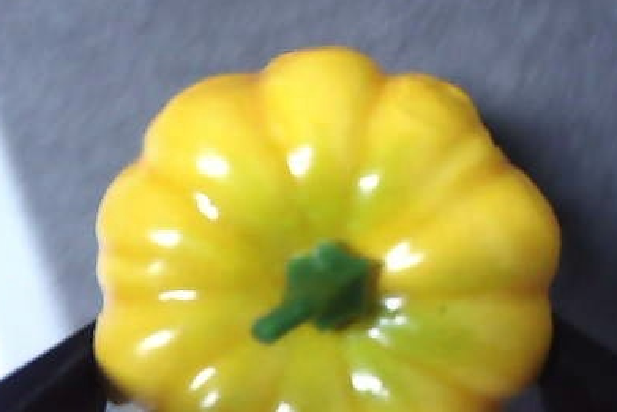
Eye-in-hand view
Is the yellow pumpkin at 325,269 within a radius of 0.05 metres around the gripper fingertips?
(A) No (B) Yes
(B)
